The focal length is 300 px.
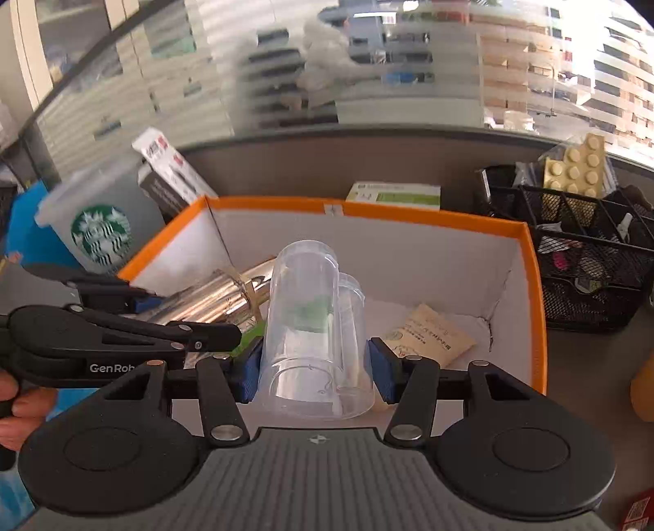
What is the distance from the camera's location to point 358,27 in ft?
0.70

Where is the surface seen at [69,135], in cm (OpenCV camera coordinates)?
(-53.6, -29.6, 45.2)

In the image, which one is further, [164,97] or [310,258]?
[164,97]

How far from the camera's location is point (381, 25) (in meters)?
0.20

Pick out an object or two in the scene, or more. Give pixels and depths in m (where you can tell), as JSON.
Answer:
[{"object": "box", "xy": [536, 311], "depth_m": 0.128}, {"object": "tan packet", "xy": [429, 333], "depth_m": 0.227}, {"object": "cream building block", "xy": [576, 168]}, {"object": "black mesh basket", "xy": [581, 262]}, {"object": "cup", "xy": [313, 331], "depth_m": 0.121}]

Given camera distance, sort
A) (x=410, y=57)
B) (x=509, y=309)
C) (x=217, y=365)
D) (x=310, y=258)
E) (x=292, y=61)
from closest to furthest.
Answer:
(x=217, y=365)
(x=310, y=258)
(x=509, y=309)
(x=410, y=57)
(x=292, y=61)

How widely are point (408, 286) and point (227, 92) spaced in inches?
11.56

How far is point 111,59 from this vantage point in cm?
30.0

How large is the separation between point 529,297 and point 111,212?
365mm

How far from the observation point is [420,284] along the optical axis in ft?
0.81

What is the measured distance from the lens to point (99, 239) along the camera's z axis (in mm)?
269

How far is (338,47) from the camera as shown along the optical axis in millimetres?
235

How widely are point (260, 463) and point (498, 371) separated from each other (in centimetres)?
7.0

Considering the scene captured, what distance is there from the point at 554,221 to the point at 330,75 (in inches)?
10.09

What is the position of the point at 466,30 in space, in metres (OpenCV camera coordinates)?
(0.132, -0.211, 0.179)

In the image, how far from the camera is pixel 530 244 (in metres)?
0.16

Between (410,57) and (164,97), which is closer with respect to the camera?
(410,57)

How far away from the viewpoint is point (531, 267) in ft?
0.48
